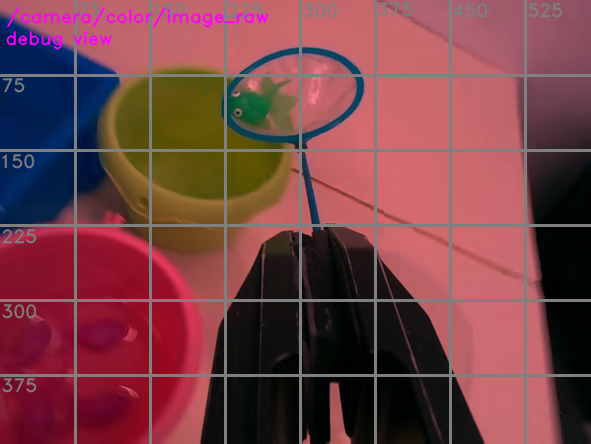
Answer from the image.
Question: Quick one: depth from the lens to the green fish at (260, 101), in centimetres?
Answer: About 19.7 cm.

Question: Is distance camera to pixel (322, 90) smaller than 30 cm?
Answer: Yep.

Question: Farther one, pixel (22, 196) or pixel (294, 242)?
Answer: Pixel (22, 196).

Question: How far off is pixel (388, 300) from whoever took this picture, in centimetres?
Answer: About 6.4 cm.

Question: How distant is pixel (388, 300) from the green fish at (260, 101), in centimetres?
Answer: About 15.9 cm.

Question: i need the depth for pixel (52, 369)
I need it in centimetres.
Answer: About 19.2 cm.

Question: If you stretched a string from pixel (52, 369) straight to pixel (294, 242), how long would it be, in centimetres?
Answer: About 18.8 cm.

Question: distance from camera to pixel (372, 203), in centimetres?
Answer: About 33.3 cm.

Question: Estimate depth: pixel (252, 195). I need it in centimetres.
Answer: About 20.5 cm.

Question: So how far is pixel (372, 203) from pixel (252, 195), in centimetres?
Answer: About 15.9 cm.

